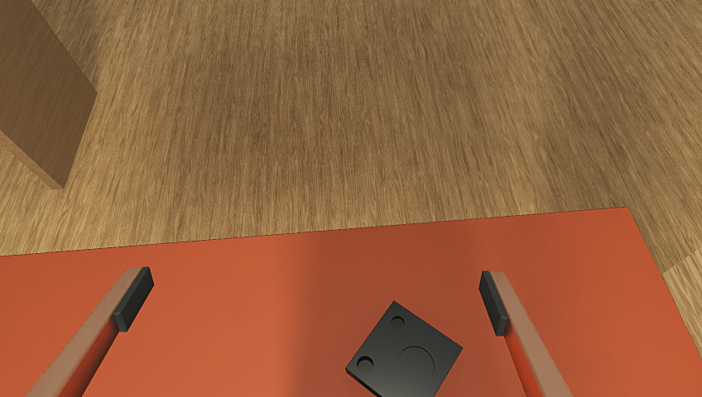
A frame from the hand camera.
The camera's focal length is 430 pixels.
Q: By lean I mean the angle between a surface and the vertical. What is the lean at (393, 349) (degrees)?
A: 90
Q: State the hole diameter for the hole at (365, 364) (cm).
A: 1.5
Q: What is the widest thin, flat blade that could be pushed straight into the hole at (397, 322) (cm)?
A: 1.3
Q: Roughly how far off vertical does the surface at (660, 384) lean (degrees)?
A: 90
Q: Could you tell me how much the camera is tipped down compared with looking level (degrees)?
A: 57
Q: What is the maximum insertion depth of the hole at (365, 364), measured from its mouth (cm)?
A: 1.7
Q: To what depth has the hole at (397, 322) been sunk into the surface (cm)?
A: 0.7
